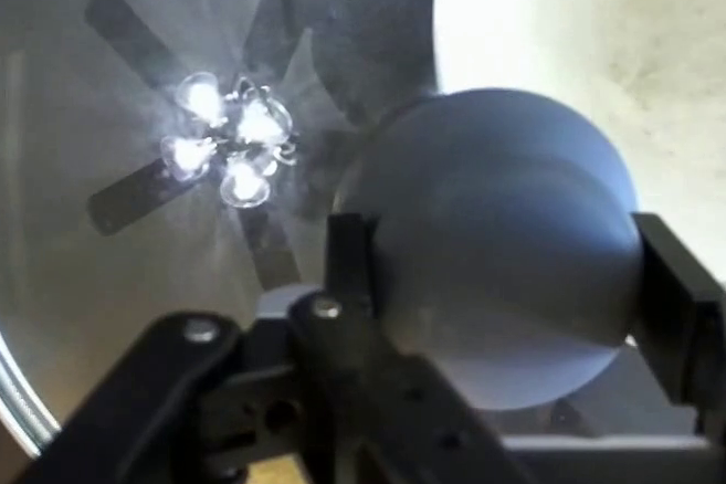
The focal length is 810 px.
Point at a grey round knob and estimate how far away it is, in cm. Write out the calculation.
Pixel: (504, 287)
Edge pixels: (452, 94), (556, 399)
Span in pixels = √((556 - 452)² + (399 - 94)²) = 322 px
Real span ≈ 6.4 cm
Depth = focal length · real span / span in pixels = 810 · 6.4 / 322 = 16.1 cm
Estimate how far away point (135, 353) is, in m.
0.113
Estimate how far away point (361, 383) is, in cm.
9.9
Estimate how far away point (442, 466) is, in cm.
8.4
